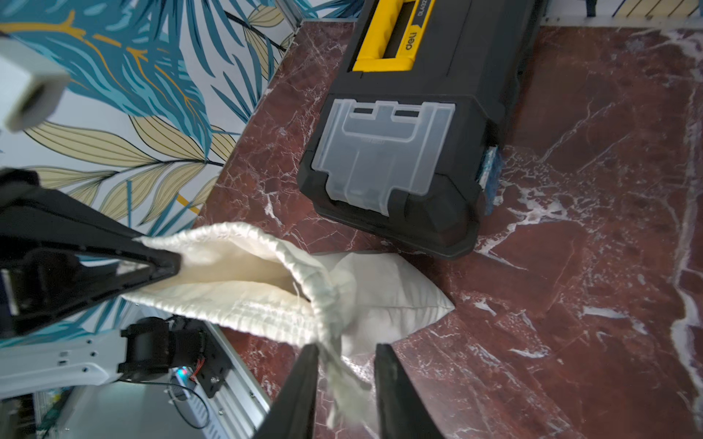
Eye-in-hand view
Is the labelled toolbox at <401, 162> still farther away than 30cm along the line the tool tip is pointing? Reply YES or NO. NO
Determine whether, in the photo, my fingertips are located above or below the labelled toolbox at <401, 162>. below
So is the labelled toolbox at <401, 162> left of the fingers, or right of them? right
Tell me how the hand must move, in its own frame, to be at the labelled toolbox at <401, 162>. 4.9cm right, 2.8cm up and 15.9cm forward
